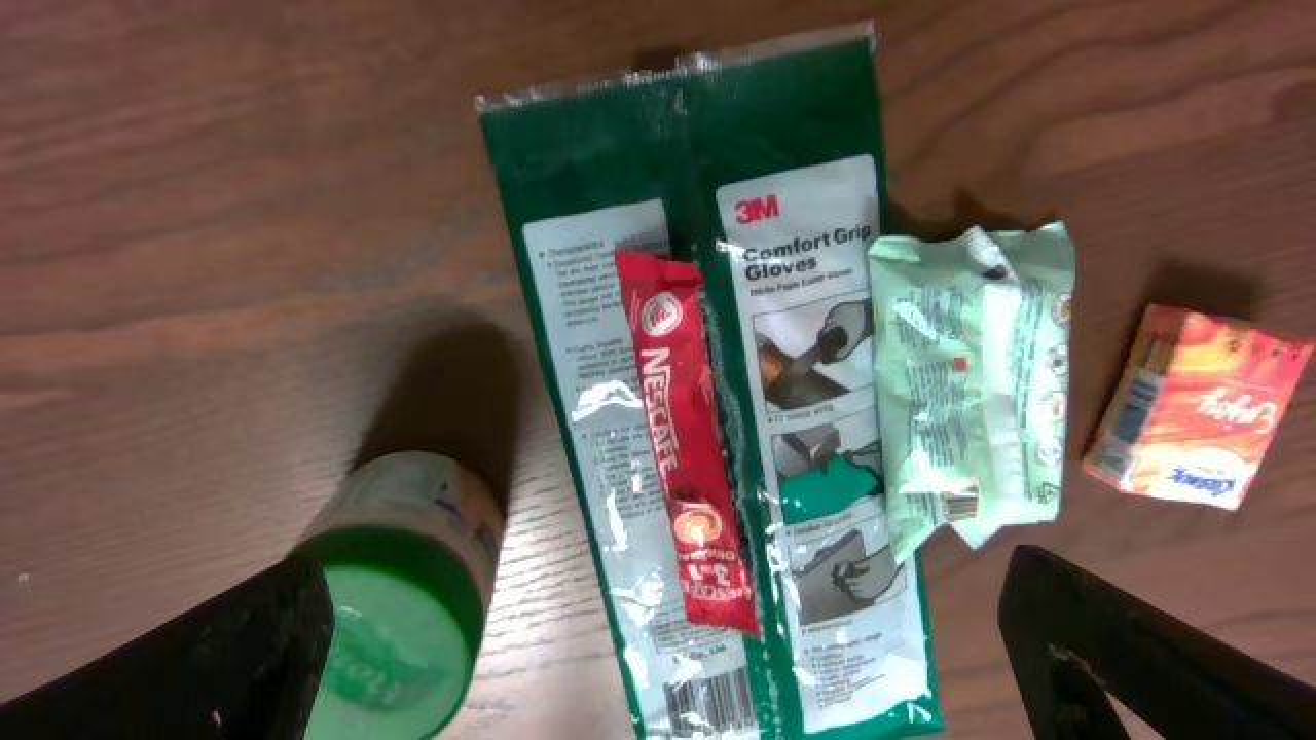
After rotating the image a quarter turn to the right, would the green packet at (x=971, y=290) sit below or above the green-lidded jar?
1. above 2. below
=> 2
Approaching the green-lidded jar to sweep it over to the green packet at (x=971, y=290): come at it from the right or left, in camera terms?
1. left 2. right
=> 1
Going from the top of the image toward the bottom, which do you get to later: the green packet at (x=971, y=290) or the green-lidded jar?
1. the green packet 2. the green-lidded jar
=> 2
